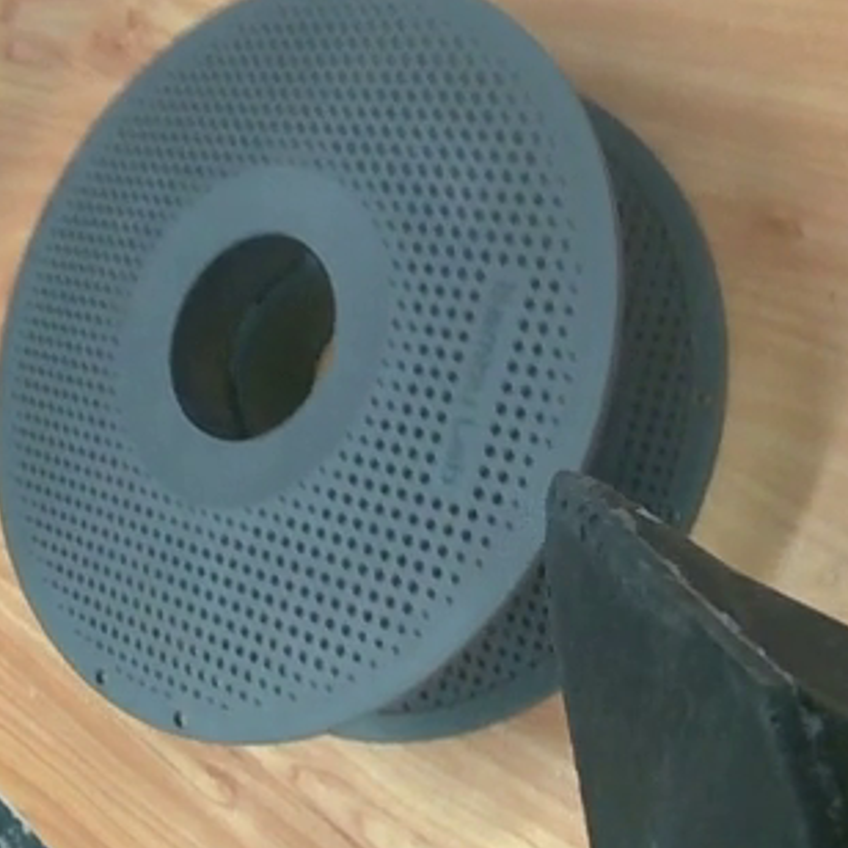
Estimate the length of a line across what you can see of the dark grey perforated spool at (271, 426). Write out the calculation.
Physical size ≈ 19.1 cm
Opposite edges: (127, 708), (486, 7)
Size in pixels = √((486 − 127)² + (708 − 7)²) = 788 px
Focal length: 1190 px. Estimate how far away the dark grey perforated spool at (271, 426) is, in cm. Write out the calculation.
Distance = focal length × physical size ÷ size in pixels = 1190 × 19.1 ÷ 788 = 28.8 cm
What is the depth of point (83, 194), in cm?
35.4
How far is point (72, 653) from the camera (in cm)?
31.1
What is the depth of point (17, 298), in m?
0.36
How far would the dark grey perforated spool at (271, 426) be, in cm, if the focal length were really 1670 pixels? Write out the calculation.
Distance = focal length × physical size ÷ size in pixels = 1670 × 19.1 ÷ 788 = 40.5 cm
